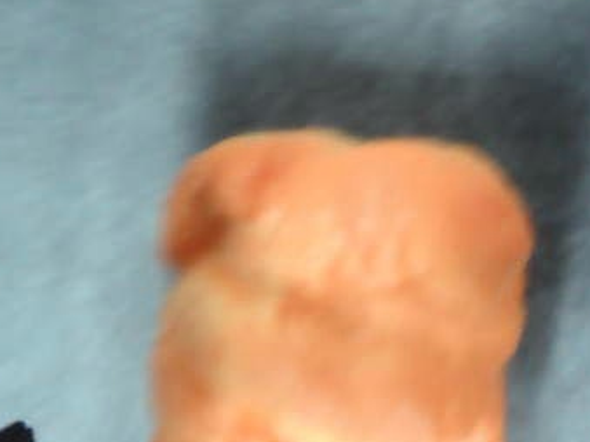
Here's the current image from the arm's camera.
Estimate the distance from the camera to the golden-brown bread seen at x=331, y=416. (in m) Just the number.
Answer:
0.103
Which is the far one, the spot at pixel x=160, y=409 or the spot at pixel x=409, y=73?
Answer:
spot at pixel x=409, y=73
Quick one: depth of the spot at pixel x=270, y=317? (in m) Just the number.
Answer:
0.107
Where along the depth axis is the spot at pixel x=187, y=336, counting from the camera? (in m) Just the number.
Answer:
0.113
